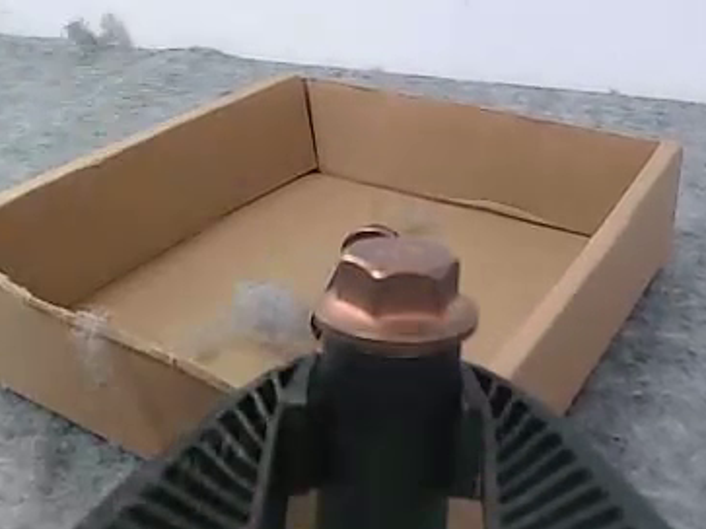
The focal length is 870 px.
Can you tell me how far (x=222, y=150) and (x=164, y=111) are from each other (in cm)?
11.8

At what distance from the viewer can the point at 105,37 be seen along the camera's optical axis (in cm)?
49.7

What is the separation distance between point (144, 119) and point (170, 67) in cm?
6.8

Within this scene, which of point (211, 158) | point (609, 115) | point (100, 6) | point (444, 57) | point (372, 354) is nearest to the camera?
point (372, 354)

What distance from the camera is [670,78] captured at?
1.243 feet

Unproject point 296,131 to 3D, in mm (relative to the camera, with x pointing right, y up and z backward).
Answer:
(-21, 50, -326)

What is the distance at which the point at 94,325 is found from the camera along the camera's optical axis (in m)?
0.19

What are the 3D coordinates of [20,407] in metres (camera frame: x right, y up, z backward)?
(-0.085, -0.036, -0.238)

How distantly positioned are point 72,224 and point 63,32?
0.28m

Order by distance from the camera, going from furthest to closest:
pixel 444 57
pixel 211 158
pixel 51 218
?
pixel 444 57
pixel 211 158
pixel 51 218

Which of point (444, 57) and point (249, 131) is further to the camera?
point (444, 57)

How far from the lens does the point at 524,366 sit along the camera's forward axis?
17.3cm

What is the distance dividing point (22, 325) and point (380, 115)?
14.8cm

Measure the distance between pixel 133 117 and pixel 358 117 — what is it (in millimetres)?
131

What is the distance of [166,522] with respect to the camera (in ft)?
0.30

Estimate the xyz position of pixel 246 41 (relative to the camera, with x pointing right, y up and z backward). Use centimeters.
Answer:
(-5.6, 11.7, -46.1)

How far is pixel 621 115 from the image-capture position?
1.215 feet

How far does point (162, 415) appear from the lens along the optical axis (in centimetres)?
19.2

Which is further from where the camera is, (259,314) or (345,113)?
(345,113)

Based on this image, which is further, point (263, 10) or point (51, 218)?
point (263, 10)

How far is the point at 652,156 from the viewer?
24.5 centimetres

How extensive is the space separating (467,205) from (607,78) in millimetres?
131

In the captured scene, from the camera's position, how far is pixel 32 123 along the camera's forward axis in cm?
40.2
